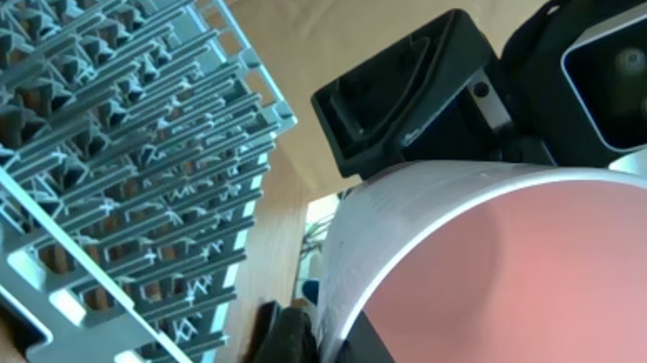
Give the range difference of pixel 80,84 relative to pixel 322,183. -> -21.0 in
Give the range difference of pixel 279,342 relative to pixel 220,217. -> -23.7 in
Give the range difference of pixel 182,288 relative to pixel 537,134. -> 15.2 in
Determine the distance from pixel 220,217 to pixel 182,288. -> 4.7 in
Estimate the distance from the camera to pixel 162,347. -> 16.0 in
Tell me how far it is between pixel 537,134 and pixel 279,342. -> 6.0 in
